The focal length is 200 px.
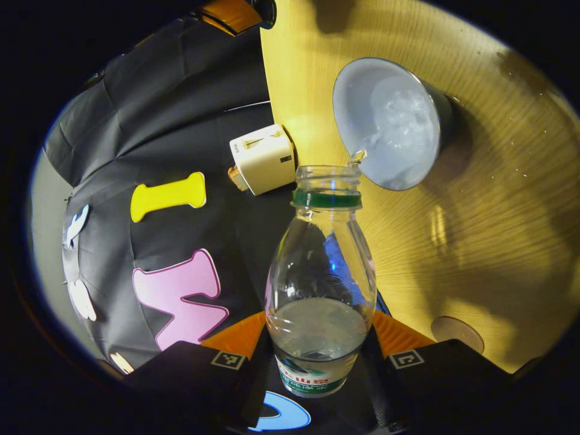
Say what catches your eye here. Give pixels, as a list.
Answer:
- clear bottle (321,284)
- yellow wood-grain table (511,199)
- pale grey-blue cup (387,124)
- round tan coaster (458,331)

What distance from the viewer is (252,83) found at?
0.713m

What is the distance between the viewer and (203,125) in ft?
2.653

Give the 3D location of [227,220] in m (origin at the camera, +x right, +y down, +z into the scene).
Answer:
(-0.189, 0.010, 0.568)

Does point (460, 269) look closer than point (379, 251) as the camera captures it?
Yes

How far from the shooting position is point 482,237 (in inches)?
3.34

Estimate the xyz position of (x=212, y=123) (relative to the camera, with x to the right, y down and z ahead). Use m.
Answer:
(-0.399, -0.515, 0.803)

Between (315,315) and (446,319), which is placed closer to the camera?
(315,315)

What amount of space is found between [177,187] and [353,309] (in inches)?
28.73

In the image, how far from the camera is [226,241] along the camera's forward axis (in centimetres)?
52.6

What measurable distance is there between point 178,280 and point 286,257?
49.4 cm

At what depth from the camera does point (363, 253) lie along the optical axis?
8.7cm

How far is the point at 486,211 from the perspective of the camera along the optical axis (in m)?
0.077

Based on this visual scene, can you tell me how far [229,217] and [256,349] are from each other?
0.531 meters

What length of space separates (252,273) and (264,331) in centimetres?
40.0

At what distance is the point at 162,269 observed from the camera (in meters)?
0.453

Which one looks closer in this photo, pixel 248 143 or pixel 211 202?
pixel 248 143

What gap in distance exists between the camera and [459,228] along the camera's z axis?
10.8 centimetres
